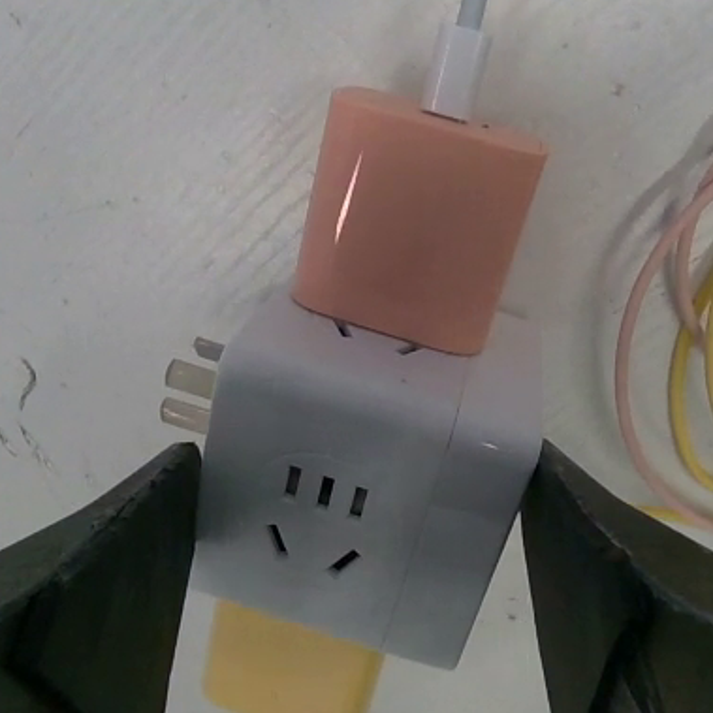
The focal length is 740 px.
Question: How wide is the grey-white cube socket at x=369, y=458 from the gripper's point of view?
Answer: The breadth of the grey-white cube socket at x=369, y=458 is about 2.2 inches.

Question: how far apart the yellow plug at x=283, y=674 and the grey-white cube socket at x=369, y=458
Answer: Going straight from the yellow plug at x=283, y=674 to the grey-white cube socket at x=369, y=458 covers 2.2 inches.

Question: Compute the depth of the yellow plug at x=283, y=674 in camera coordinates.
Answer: The yellow plug at x=283, y=674 appears at a camera distance of 5.9 inches.

